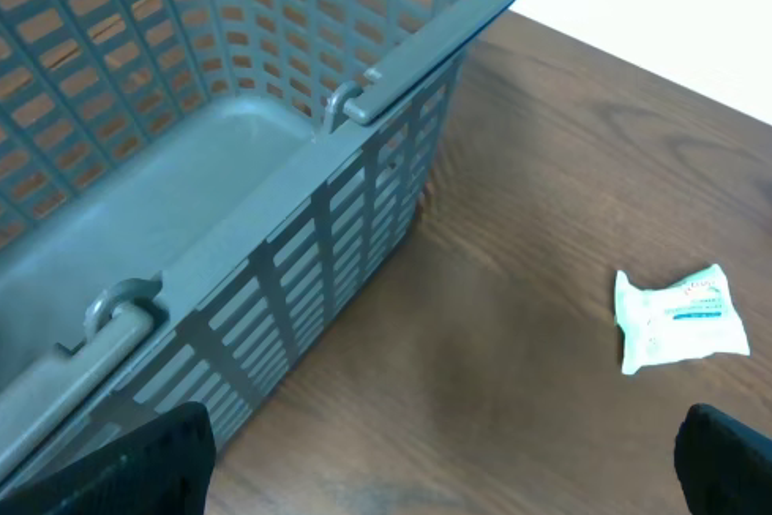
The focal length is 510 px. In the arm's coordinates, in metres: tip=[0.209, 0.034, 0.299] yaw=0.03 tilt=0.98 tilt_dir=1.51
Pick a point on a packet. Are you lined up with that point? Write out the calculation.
Packet: pixel (681, 323)
Going straight down, the gripper lands at: (382, 512)
Offset right in the image ≈ 0.240 m
Offset up in the image ≈ 0.145 m
Image right, in the arm's axes = (cos(yaw), sin(yaw)) = (cos(0.03), sin(0.03)) = (1.000, 0.030)
Image up, in the arm's axes = (-sin(yaw), cos(yaw)) = (-0.030, 1.000)
Move = offset right * image right + offset up * image up = 0.240 * (1.000, 0.030) + 0.145 * (-0.030, 1.000) = (0.236, 0.152) m
New position = tip + move = (0.209, 0.034) + (0.236, 0.152) = (0.445, 0.186) m
Distance to move = sqrt(0.236^2 + 0.152^2) = 0.281 m
Lined up (within 0.02 m)? 0.281 >= 0.02, so no
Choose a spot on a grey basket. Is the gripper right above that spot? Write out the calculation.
Grey basket: pixel (179, 212)
Going straight down, the gripper lands at: (382, 512)
Offset right in the image ≈ -0.190 m
Offset up in the image ≈ 0.228 m
Image right, in the arm's axes = (cos(yaw), sin(yaw)) = (cos(0.03), sin(0.03)) = (1.000, 0.030)
Image up, in the arm's axes = (-sin(yaw), cos(yaw)) = (-0.030, 1.000)
Move = offset right * image right + offset up * image up = -0.190 * (1.000, 0.030) + 0.228 * (-0.030, 1.000) = (-0.197, 0.222) m
New position = tip + move = (0.209, 0.034) + (-0.197, 0.222) = (0.012, 0.256) m
Distance to move = sqrt((-0.197)^2 + 0.222^2) = 0.297 m
Lined up (within 0.02 m)? 0.297 >= 0.02, so no
